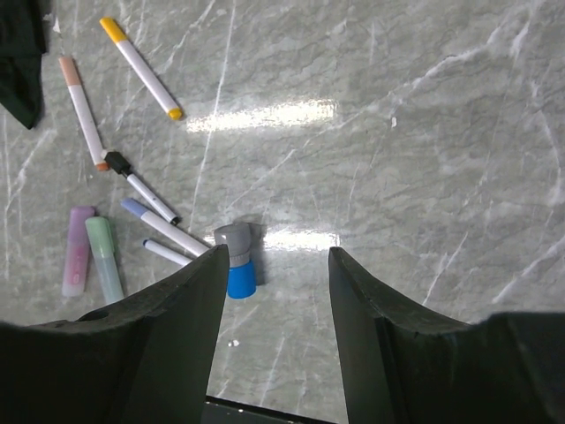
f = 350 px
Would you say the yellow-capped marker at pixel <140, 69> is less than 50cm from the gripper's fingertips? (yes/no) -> yes
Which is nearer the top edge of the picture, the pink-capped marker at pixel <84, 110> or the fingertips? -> the pink-capped marker at pixel <84, 110>
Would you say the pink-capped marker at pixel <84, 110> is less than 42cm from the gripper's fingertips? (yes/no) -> yes
